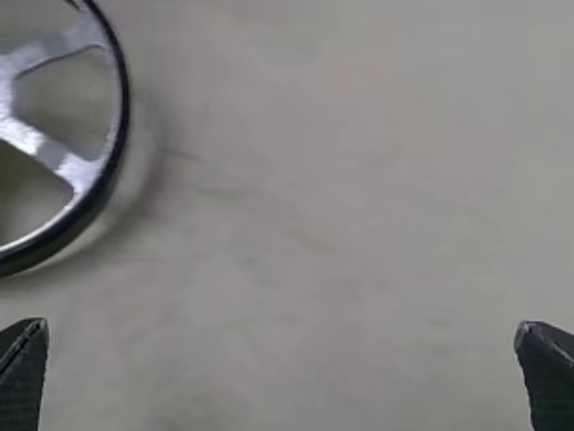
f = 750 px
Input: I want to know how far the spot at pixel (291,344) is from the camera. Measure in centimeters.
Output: 16.9 centimeters.
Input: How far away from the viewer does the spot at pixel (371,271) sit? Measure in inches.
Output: I'd say 7.1 inches.
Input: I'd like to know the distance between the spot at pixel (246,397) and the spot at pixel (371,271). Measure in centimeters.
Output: My estimate is 4.3 centimeters.
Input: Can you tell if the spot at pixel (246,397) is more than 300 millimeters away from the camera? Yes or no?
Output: no
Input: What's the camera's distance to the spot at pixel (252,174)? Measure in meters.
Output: I'd say 0.186 meters.
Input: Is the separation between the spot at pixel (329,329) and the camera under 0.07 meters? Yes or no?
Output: no
